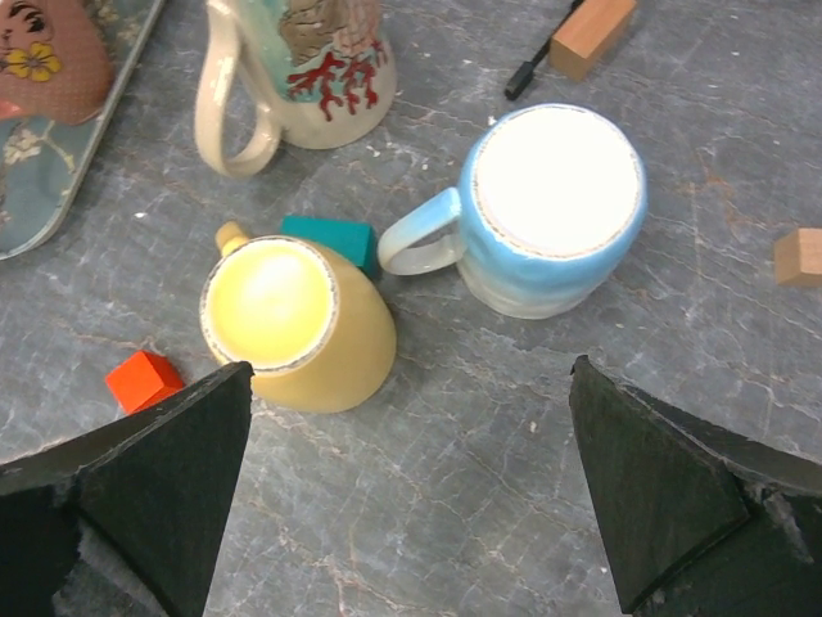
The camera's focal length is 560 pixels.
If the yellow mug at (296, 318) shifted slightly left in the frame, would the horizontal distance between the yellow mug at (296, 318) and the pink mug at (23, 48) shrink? Yes
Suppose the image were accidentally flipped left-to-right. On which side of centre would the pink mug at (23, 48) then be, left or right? Right
